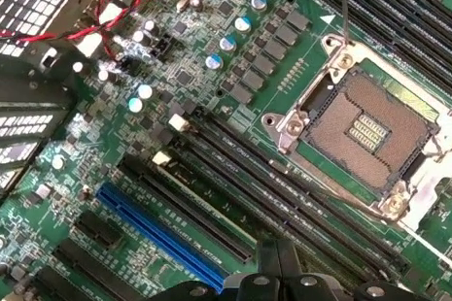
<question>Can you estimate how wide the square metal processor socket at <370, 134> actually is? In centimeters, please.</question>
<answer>Something like 5.8 cm.</answer>
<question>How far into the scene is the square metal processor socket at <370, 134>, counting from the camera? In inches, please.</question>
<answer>The camera is 8.5 in from the square metal processor socket at <370, 134>.</answer>
